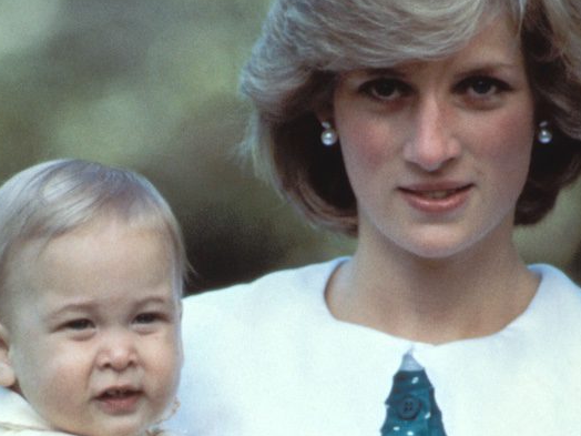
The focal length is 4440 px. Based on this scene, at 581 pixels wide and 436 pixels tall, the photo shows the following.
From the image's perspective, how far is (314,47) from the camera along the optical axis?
8.06 metres

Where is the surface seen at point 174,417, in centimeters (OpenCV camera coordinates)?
(-21, 37, 821)

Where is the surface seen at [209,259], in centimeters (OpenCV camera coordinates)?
(-20, 10, 1080)

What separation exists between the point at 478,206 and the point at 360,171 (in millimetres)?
279

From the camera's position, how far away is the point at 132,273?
286 inches

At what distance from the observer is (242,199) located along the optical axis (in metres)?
10.7

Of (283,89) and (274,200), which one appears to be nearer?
(283,89)

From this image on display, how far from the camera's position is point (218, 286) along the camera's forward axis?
1081cm

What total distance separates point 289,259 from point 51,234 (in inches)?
140

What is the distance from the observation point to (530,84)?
8071 mm

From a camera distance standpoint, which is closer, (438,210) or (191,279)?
(438,210)

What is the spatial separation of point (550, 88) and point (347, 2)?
515 millimetres

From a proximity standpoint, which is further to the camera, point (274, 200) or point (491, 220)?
point (274, 200)

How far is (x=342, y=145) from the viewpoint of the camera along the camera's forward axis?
27.1 feet

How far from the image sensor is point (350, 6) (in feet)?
25.6

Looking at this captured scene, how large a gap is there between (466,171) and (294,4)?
0.59m

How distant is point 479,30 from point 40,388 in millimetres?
1079

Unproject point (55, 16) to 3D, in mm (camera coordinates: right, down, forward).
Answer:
(-555, -477, 10506)

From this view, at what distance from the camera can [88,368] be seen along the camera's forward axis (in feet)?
23.6

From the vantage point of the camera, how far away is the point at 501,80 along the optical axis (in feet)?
25.7

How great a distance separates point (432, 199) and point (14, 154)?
2.73m
